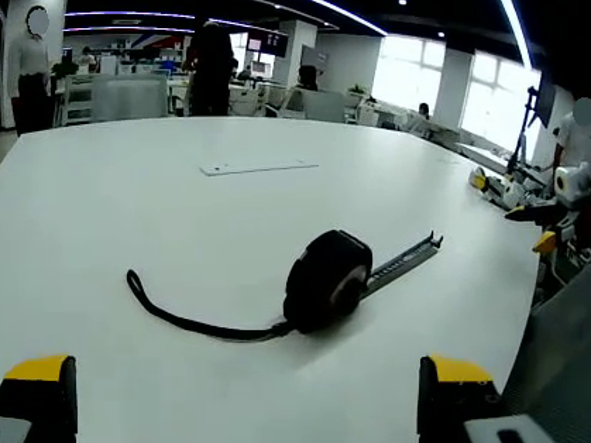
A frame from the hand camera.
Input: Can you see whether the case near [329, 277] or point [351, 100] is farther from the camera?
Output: point [351, 100]
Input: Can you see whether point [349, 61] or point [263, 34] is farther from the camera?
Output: point [349, 61]
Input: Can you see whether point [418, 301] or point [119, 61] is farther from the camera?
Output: point [119, 61]
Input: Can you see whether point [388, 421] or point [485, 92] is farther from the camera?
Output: point [485, 92]
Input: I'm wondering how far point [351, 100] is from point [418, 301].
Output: about 5.16 meters
